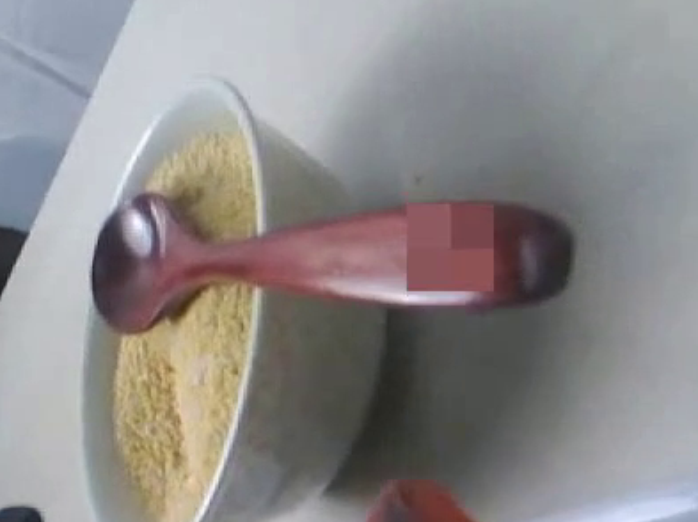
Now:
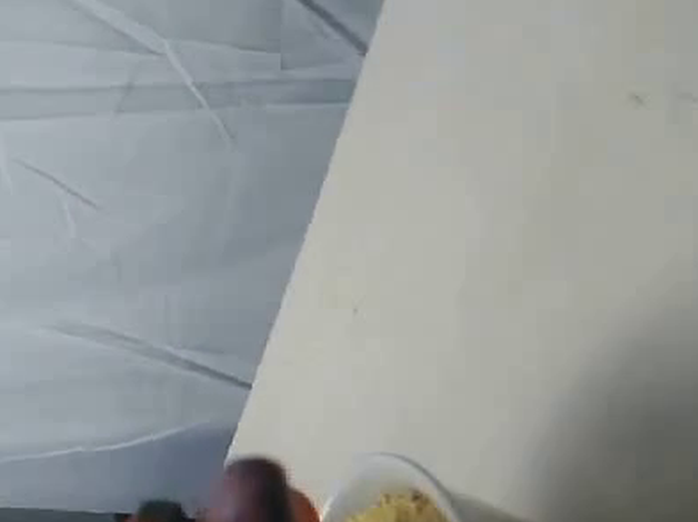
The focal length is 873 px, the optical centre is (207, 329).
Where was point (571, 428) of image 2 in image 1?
[361, 86]
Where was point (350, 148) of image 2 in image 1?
out of view
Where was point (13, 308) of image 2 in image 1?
out of view
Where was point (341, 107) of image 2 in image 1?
out of view
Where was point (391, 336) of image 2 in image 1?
[230, 17]
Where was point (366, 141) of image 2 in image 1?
out of view
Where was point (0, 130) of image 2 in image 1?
out of view
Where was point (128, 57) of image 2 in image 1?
out of view
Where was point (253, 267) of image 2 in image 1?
out of view
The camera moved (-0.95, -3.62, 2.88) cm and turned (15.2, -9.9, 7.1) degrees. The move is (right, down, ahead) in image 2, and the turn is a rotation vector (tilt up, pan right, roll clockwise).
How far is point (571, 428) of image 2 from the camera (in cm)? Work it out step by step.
Same point in image 1: (361, 86)
Lens distortion: small
Corrected for the turn = (361, 86) rotated by (-15.2, 9.9, -7.1) degrees = (496, 292)
Parallax in y = 292 − 428 = -136 px
Pixels from centre = 292 − 329 = -37 px
Depth = (focal length × move down − pixels from centre × move ahead) ÷ parallax = (873 × (-3.62) − (-37) × 2.88) ÷ (-136) = (-3160.26 − (-106.56)) ÷ (-136) = -3053.7 ÷ (-136) = 22.5 cm
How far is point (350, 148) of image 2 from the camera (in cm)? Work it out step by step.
Same point in image 1: out of view, so can't triangulate
Depth ≈ 40.4 cm
